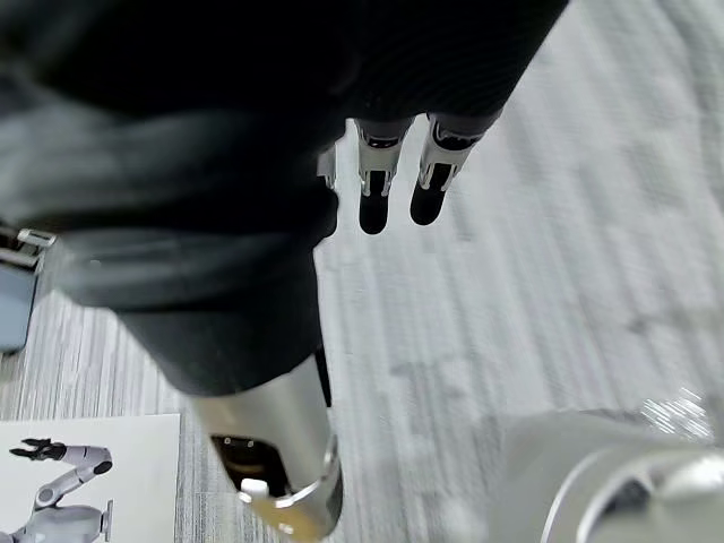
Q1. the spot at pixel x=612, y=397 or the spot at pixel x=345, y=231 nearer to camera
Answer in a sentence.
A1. Of the two, the spot at pixel x=612, y=397 and the spot at pixel x=345, y=231, the one nearest the camera is the spot at pixel x=612, y=397.

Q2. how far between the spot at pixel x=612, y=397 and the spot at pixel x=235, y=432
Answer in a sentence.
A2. The spot at pixel x=235, y=432 lies at a distance from the spot at pixel x=612, y=397 of about 51.6 centimeters.

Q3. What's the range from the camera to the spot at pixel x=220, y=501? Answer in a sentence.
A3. The range from the camera to the spot at pixel x=220, y=501 is 82.4 centimeters.

